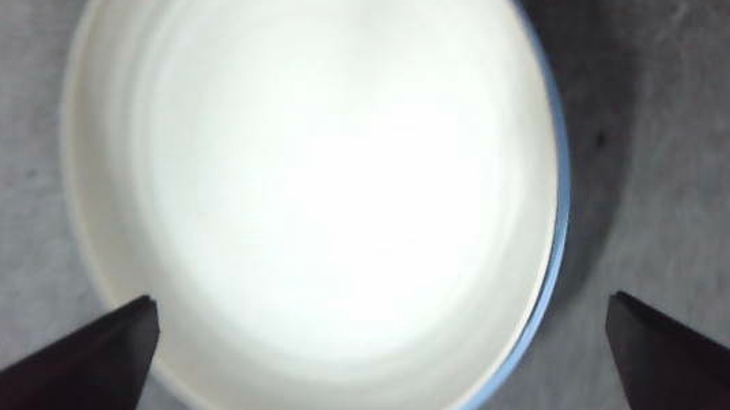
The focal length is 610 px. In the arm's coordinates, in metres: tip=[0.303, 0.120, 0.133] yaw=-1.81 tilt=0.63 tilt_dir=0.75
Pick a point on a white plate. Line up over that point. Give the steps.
White plate: at (311, 148)
Where the gripper would land: (522, 251)
Error right in the picture: about -0.090 m
Error up in the picture: about 0.032 m
Picture right, in the arm's axes = (cos(yaw), sin(yaw)) = (cos(-1.81), sin(-1.81)) = (-0.237, -0.972)
Picture up, in the arm's axes = (-sin(yaw), cos(yaw)) = (0.972, -0.237)
Move = error right * picture right + error up * picture up = -0.090 * (-0.237, -0.972) + 0.032 * (0.972, -0.237) = (0.052, 0.080) m
Target = tip + move = (0.303, 0.120) + (0.052, 0.080) = (0.355, 0.200) m
Length of the move = sqrt(0.052^2 + 0.080^2) = 0.095 m
Lined up already (within 0.02 m)? 0.095 >= 0.02, so no
